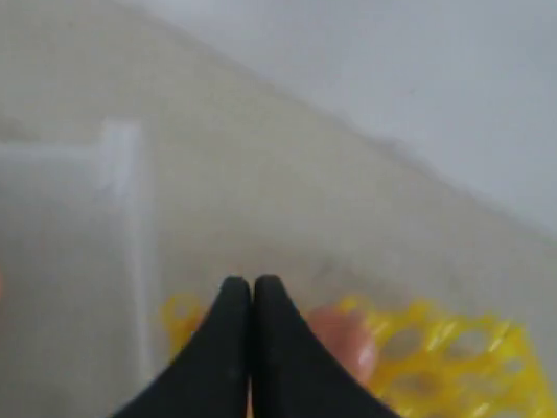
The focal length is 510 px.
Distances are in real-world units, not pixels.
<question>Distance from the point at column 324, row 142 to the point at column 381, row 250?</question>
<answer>~4.2 inches</answer>
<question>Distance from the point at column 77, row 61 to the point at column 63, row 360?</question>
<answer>~8.9 inches</answer>
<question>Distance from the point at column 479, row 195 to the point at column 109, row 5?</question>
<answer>~13.8 inches</answer>
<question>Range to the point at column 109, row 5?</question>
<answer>Roughly 16.3 inches.</answer>
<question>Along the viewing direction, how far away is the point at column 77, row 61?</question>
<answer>That's 15.0 inches.</answer>
